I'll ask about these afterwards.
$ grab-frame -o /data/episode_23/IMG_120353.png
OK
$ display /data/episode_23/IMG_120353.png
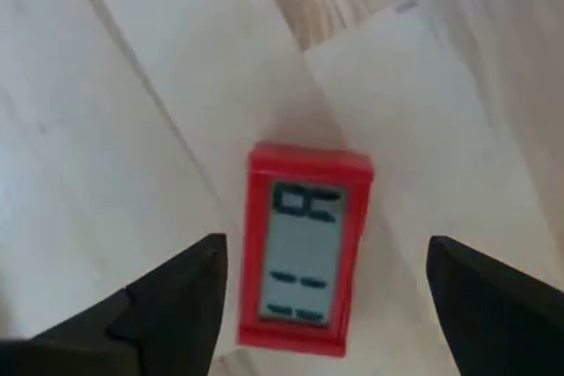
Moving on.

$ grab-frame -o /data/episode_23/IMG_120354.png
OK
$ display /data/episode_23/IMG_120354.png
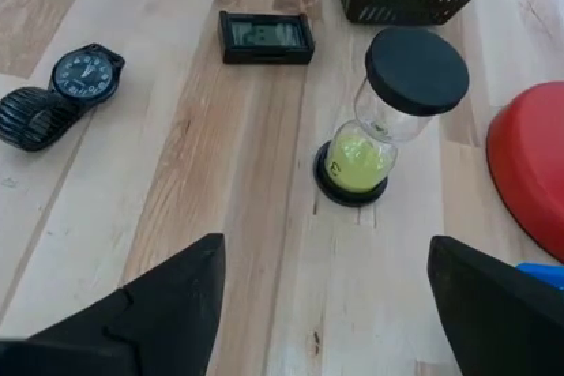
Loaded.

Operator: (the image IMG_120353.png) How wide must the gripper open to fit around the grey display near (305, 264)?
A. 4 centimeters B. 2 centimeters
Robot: B. 2 centimeters
